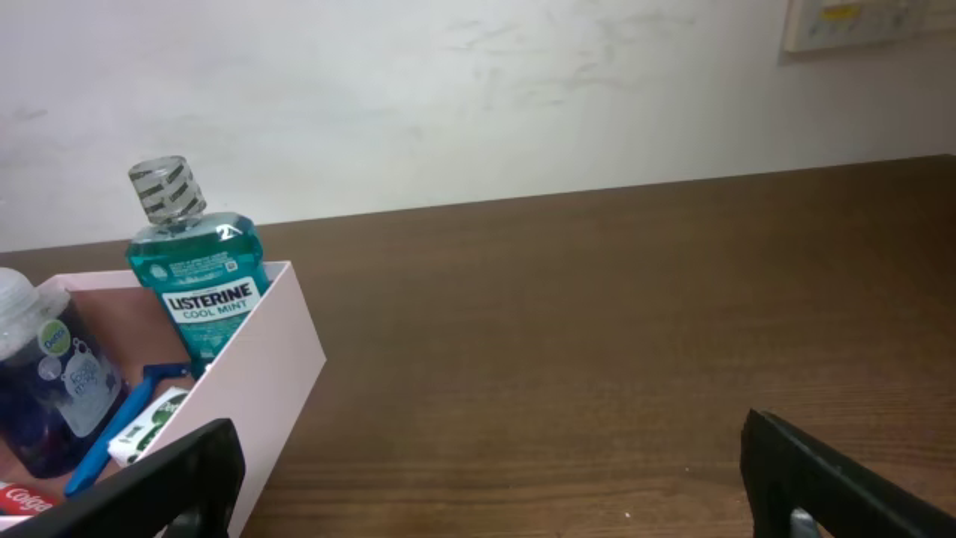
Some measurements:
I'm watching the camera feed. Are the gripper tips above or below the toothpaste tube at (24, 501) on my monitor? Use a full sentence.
In the 2D image, the gripper tips are above the toothpaste tube at (24, 501).
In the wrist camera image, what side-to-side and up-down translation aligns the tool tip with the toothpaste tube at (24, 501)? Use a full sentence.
To aim the arm at the toothpaste tube at (24, 501), jog it 252 millimetres left and 160 millimetres down.
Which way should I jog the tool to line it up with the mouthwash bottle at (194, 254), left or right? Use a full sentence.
To reach the mouthwash bottle at (194, 254), the hand has to go left.
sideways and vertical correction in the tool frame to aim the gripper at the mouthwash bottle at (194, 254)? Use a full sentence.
The alignment correction needed for the mouthwash bottle at (194, 254) in the gripper's own frame is 174 millimetres left and 46 millimetres down.
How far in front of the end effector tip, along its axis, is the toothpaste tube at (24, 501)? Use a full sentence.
For the fingertips to be even with the toothpaste tube at (24, 501), the arm must advance 118 millimetres.
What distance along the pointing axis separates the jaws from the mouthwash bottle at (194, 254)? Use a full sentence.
Depth-wise, along the approach, the mouthwash bottle at (194, 254) lies in front of the fingers by 202 millimetres.
